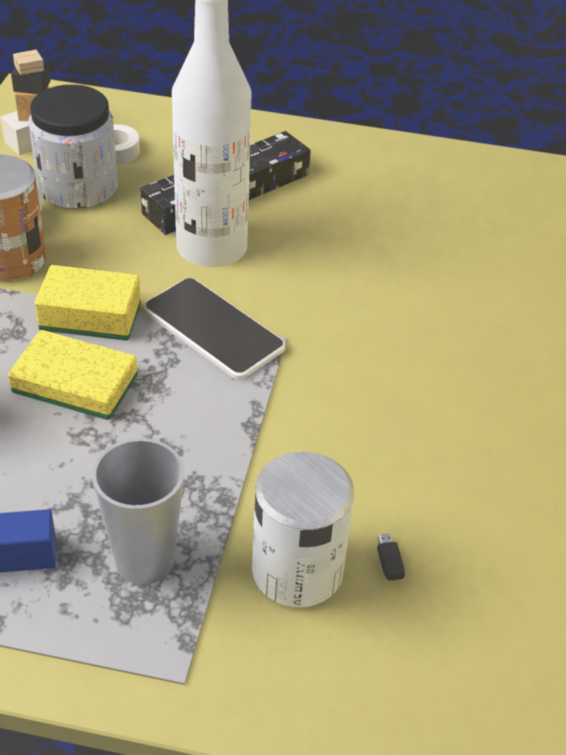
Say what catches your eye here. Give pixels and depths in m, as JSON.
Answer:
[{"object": "can", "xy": [301, 528], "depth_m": 0.808}, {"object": "sponge", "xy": [88, 302], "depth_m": 1.069}]

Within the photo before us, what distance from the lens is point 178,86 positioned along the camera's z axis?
41.51 inches

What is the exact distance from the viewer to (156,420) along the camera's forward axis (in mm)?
1016

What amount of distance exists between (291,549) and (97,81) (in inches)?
96.53

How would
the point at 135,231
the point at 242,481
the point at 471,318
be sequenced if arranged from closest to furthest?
1. the point at 242,481
2. the point at 471,318
3. the point at 135,231

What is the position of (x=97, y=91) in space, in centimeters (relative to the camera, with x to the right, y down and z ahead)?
(-20.0, -30.8, 120.6)

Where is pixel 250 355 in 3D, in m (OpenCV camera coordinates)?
(-0.031, -0.022, 1.070)

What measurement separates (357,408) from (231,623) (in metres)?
0.260

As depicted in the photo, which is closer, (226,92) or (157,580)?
(157,580)

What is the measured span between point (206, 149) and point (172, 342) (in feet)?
0.619

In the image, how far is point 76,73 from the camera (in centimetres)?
306.3

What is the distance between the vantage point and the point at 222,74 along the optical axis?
1035 millimetres

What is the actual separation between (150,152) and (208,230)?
0.227m

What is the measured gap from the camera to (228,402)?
1036 millimetres

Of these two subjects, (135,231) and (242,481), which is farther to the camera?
(135,231)

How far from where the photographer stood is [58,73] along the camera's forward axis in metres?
3.059

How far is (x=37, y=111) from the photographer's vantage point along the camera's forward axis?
117.4cm

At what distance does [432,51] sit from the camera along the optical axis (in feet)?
10.604
